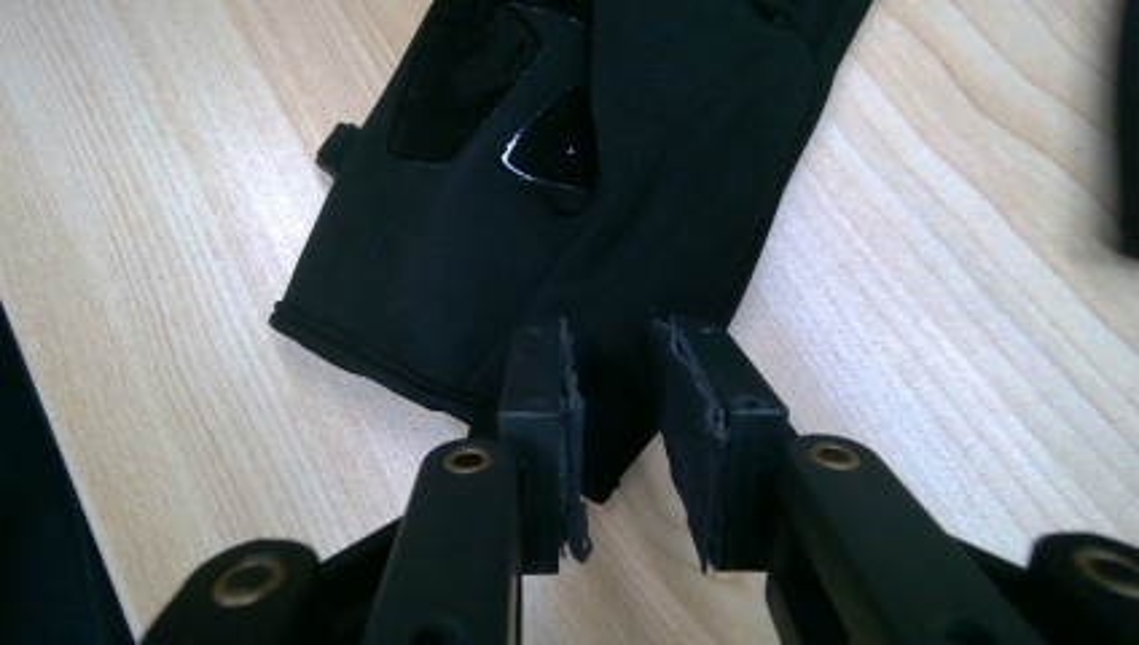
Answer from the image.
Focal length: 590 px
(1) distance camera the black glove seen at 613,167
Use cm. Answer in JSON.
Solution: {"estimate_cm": 12.4}
